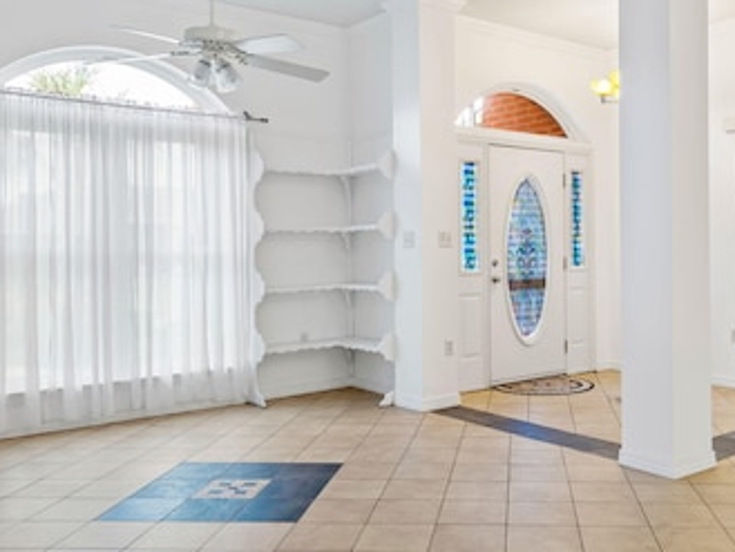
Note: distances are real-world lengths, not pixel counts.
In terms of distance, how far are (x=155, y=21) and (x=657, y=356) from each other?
4.26 metres

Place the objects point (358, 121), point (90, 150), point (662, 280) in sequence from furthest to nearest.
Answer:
point (358, 121) → point (90, 150) → point (662, 280)

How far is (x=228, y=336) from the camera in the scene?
19.3ft

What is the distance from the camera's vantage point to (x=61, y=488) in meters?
4.08

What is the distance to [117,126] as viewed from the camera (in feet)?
17.6

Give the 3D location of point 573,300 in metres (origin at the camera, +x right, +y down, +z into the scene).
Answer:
(1.96, 0.23, 6.84)

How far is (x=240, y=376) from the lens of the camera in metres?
5.92

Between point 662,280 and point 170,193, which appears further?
point 170,193

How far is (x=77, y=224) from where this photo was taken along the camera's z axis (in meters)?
5.27

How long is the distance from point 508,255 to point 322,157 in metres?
1.82

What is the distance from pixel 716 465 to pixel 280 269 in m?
3.67

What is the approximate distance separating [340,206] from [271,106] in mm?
1040

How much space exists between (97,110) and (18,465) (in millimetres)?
2337

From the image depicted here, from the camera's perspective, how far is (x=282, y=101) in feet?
20.1

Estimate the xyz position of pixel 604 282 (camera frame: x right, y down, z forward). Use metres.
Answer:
(2.31, 0.06, 6.98)

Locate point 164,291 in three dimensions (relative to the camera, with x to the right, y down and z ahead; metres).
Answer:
(-1.46, 0.10, 5.62)

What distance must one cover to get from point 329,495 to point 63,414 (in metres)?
2.37

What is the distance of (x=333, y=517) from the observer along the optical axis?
3437 millimetres

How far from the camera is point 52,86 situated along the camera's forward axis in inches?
320

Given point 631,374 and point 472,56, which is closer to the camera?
point 631,374

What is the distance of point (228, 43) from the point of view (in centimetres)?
411

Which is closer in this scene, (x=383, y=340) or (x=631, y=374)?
(x=631, y=374)

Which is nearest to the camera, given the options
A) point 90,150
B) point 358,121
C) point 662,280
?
point 662,280
